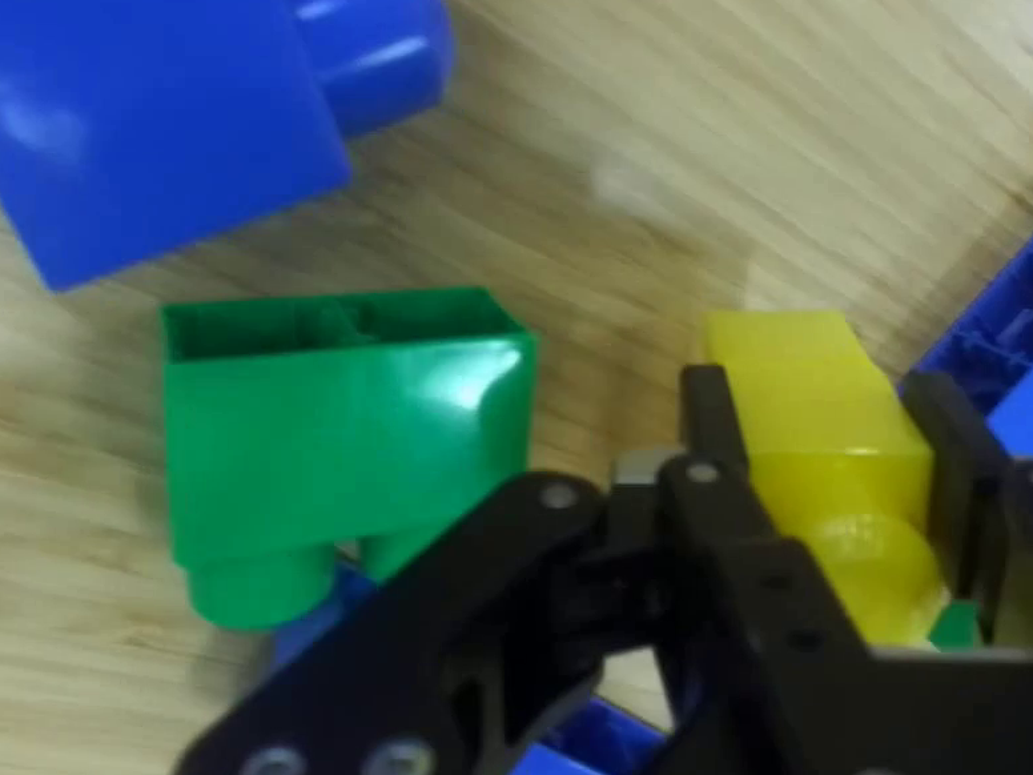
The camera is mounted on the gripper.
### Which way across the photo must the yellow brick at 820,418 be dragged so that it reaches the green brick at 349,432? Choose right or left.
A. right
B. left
B

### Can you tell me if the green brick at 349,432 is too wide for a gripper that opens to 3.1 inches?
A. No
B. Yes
A

